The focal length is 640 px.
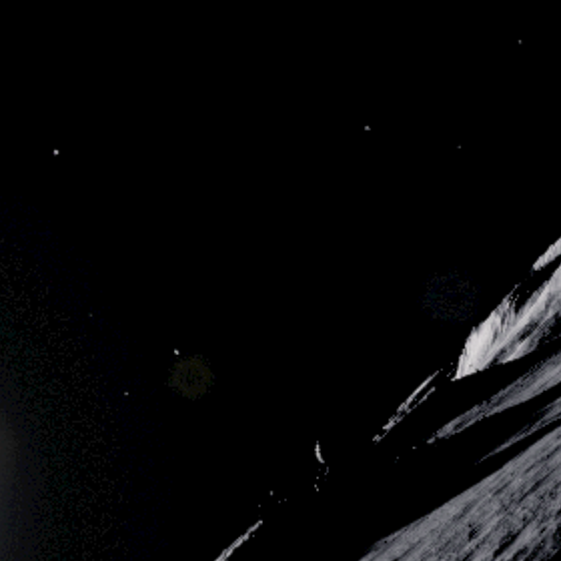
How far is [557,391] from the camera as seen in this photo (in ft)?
69.4

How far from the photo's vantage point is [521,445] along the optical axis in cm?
1554

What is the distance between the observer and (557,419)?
1544 cm

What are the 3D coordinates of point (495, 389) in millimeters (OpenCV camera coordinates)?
(18115, 9435, 52232)

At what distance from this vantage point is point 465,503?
1348 cm

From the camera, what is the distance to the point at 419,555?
11.8 m

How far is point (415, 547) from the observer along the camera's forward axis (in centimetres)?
1279

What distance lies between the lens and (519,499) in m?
10.4

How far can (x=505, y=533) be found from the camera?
9.04 meters

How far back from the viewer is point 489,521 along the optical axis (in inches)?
412
